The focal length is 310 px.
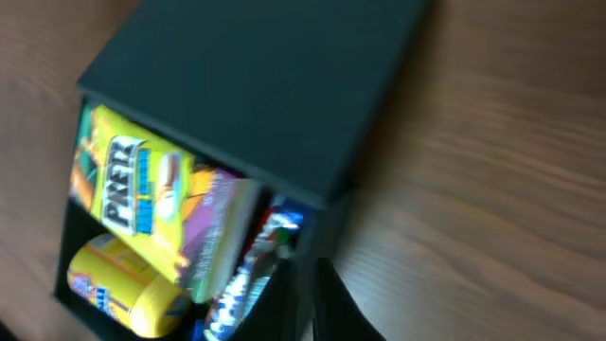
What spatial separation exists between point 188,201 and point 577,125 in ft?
0.700

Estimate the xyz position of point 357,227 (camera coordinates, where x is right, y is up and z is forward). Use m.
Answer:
(0.041, -0.042, 0.222)

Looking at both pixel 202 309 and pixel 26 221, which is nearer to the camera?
pixel 202 309

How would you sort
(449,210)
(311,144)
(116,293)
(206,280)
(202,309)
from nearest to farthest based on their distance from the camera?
(311,144) < (206,280) < (449,210) < (116,293) < (202,309)

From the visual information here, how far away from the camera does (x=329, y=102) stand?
156mm

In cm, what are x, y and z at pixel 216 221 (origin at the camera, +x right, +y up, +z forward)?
(-4.4, -2.7, 16.1)

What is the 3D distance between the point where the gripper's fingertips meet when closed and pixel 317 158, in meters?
0.067

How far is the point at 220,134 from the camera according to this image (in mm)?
167

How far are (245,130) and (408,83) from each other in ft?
0.359

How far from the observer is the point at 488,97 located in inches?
7.04

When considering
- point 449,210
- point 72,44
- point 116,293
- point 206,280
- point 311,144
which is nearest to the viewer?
point 311,144

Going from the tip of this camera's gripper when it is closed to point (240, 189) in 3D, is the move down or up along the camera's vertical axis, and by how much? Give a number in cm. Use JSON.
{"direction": "up", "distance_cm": 2.4}

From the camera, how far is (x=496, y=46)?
0.572ft

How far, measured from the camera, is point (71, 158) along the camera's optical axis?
0.365m

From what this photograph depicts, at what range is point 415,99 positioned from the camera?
0.644 feet

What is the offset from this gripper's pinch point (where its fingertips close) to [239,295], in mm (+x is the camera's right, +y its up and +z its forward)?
(-35, -37, 80)

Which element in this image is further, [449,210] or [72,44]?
[72,44]

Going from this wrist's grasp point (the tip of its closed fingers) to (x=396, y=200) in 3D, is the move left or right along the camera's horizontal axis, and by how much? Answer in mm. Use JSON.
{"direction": "right", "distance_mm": 65}

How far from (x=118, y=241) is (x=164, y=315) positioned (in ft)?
0.253

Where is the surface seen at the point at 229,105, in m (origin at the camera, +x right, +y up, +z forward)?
(-0.039, 0.035, 0.172)

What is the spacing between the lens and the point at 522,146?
174mm

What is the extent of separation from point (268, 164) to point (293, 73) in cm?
5.3

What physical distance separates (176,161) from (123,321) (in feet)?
0.507

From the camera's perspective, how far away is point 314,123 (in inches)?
6.07

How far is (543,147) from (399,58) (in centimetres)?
9.7

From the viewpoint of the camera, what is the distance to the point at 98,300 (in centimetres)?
24.1

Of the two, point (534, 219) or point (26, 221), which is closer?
point (534, 219)
